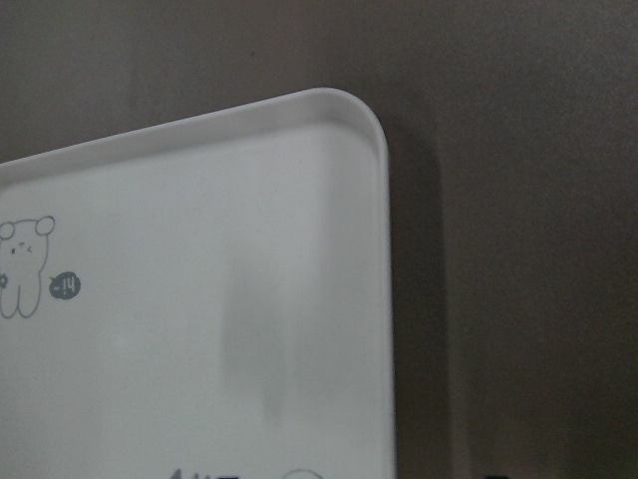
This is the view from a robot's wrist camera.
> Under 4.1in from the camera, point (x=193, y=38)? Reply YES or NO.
NO
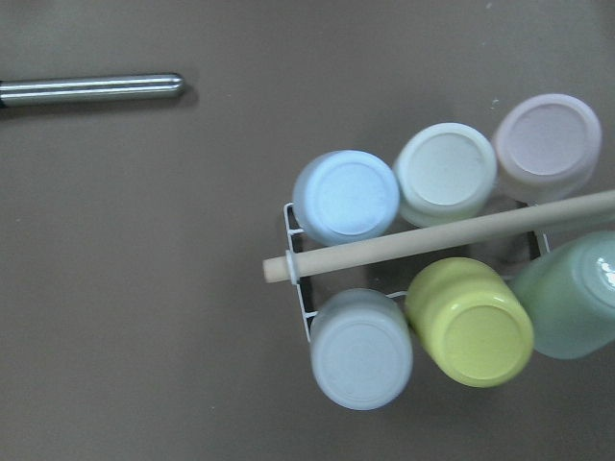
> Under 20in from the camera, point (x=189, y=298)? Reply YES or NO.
YES
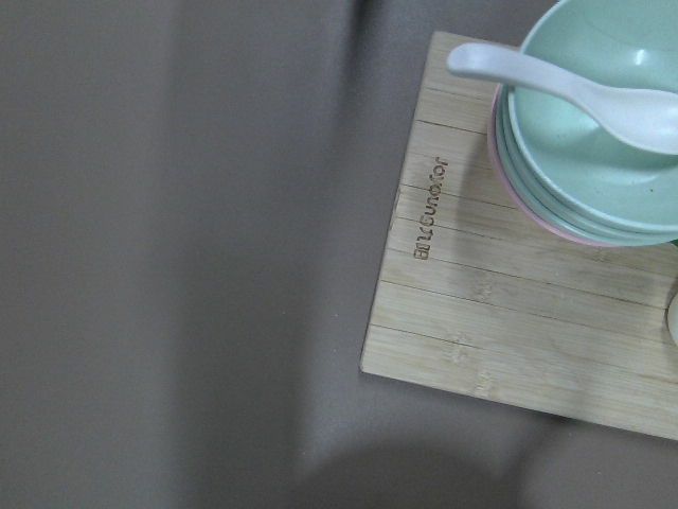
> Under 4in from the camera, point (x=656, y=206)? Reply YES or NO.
NO
